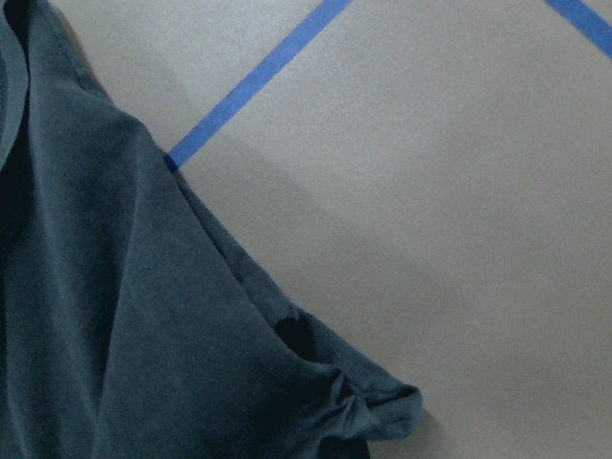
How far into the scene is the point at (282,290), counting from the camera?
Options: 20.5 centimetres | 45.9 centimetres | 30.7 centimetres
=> 20.5 centimetres
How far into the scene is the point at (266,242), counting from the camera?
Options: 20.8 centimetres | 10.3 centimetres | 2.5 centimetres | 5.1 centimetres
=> 20.8 centimetres
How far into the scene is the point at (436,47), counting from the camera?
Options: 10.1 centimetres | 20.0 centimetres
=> 20.0 centimetres
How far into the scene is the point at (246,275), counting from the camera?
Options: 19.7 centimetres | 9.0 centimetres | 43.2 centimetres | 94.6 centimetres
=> 19.7 centimetres
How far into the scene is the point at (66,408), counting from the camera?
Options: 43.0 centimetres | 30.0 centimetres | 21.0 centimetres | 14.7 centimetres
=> 21.0 centimetres
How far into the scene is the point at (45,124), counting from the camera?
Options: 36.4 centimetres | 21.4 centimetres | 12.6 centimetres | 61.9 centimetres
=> 21.4 centimetres
